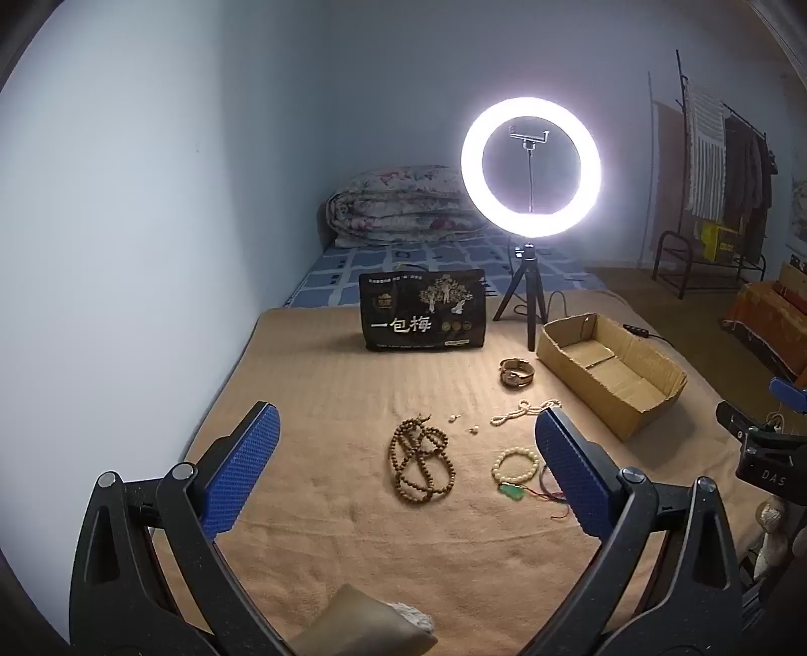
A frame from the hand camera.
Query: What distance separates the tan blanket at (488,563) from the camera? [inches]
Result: ~9.5 inches
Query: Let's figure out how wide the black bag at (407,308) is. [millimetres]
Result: ~145 millimetres
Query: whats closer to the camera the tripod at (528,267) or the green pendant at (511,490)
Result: the green pendant
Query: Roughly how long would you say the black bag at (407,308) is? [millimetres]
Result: ~233 millimetres
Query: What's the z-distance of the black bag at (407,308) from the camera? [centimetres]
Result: ~57.7 centimetres
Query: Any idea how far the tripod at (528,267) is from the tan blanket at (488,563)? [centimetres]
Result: ~50.6 centimetres
